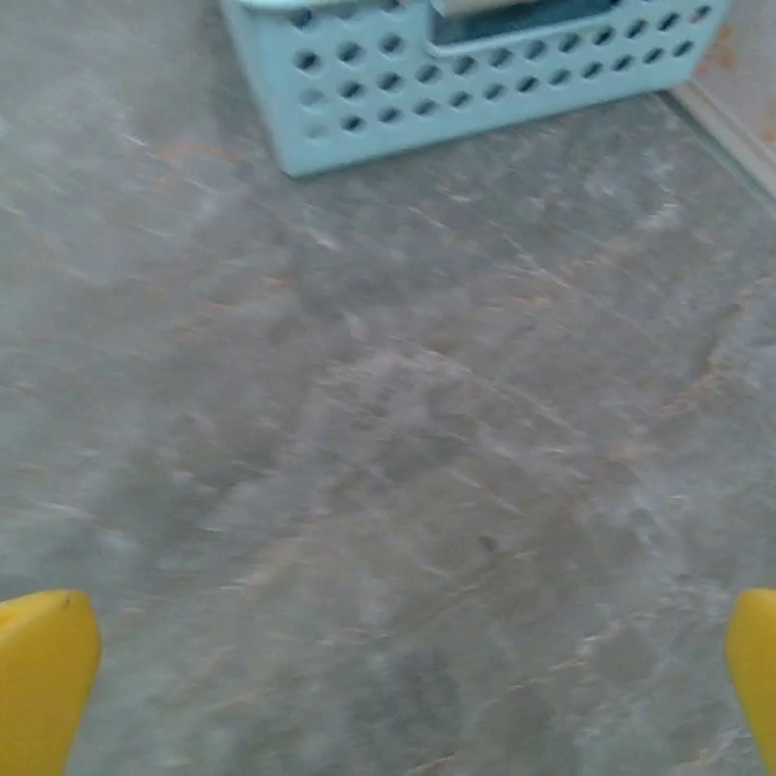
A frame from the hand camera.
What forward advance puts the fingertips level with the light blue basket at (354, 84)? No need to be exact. approx. 18 centimeters
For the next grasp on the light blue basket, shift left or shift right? left
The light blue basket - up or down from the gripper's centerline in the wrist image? up
